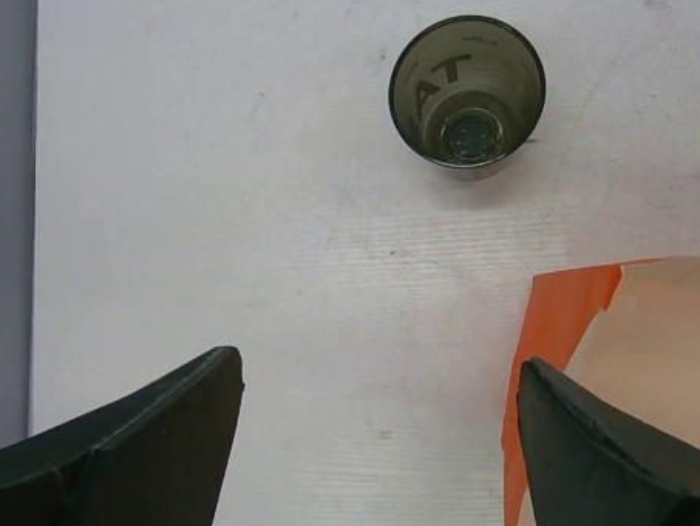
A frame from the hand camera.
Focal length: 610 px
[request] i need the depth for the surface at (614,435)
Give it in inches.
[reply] 3.5
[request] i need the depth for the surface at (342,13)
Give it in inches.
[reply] 18.4
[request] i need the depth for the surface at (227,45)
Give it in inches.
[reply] 19.2
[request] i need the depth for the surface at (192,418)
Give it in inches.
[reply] 4.6
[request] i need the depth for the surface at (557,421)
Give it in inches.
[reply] 4.2
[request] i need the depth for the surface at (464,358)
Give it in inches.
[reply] 16.6
